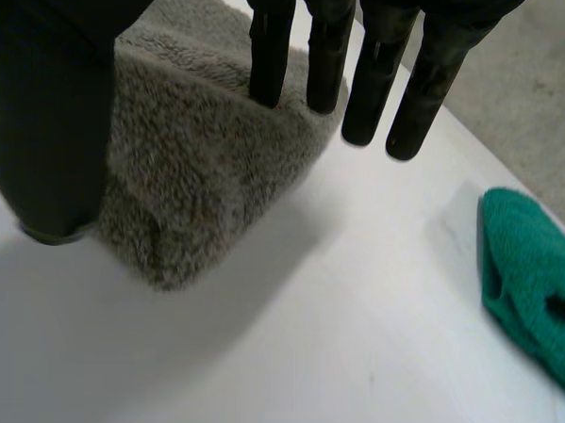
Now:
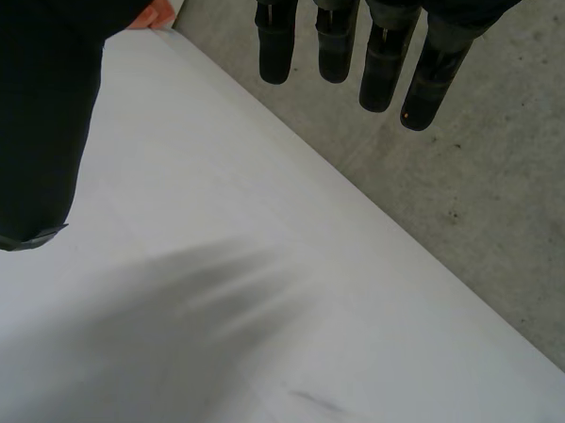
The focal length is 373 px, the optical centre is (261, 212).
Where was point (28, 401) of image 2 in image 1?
out of view
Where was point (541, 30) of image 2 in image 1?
out of view
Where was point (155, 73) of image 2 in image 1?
out of view
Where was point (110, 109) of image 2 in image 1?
out of view
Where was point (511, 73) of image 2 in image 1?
out of view
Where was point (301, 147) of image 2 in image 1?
out of view
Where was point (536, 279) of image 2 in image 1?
[499, 77]
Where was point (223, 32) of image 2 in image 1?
out of view
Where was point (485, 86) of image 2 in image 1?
out of view
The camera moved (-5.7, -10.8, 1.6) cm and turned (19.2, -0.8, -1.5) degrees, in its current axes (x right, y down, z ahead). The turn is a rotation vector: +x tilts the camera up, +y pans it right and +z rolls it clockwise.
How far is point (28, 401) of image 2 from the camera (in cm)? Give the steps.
In image 1: out of view, so can't triangulate
Depth by eye ≈ 14.4 cm
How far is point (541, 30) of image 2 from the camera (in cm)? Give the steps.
In image 1: out of view, so can't triangulate
Depth by eye ≈ 54.9 cm
